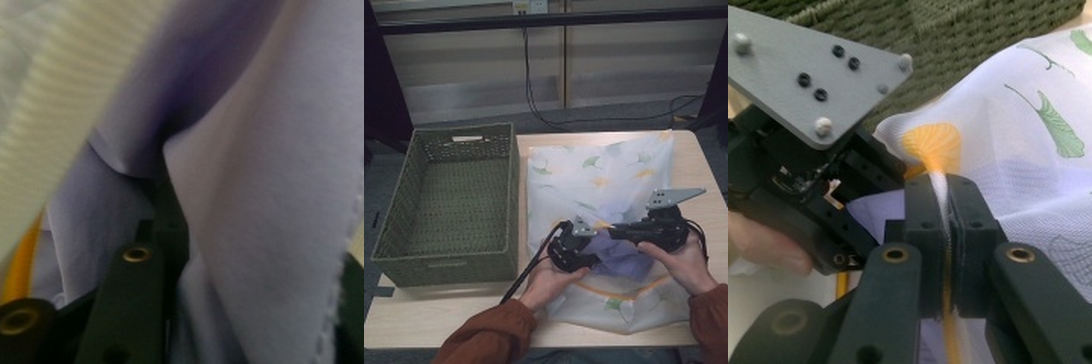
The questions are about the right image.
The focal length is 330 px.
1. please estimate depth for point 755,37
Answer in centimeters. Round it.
10 centimeters
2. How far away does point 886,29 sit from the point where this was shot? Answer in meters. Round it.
0.27 meters
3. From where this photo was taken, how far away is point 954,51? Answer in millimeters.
320 millimeters
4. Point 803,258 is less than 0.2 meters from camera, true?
yes
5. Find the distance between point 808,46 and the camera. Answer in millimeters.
114 millimeters
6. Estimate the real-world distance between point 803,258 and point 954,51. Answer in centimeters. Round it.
25 centimeters
